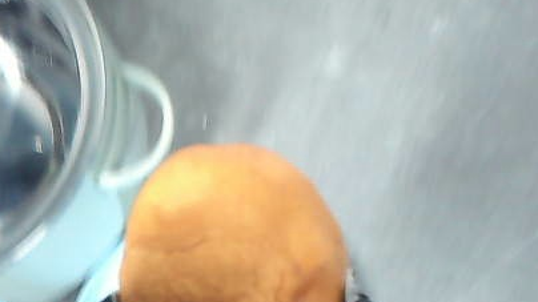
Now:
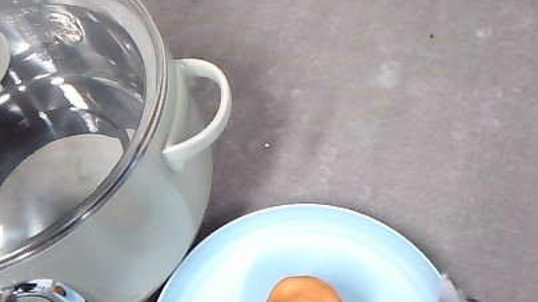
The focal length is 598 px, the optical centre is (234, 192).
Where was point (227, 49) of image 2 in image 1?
out of view
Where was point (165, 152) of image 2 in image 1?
[101, 180]
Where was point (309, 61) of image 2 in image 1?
[258, 28]
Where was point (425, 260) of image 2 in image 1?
hidden
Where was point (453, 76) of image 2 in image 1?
[399, 72]
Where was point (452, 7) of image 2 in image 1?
out of view
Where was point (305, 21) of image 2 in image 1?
out of view
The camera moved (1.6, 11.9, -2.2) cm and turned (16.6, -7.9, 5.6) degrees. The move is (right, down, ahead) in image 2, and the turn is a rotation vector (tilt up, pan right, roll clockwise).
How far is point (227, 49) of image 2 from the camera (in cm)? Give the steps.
Match in image 1: out of view, so can't triangulate
Estimated depth ~ 54.3 cm
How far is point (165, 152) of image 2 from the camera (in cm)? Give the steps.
Match in image 1: (101, 180)
Lens distortion: small
Corrected for the turn = (101, 180) rotated by (-16.6, 7.9, -5.6) degrees = (190, 365)
Disparity in y = 365 - 152 = 213 px
Pixels from centre = 365 - 192 = 173 px
Depth = (focal length * move down - pixels from centre * move ahead) / disparity = (598 * 11.9 - 173 * (-2.2)) / 213 = (7116.2 - (-380.6)) / 213 = 7496.8 / 213 = 35.2 cm
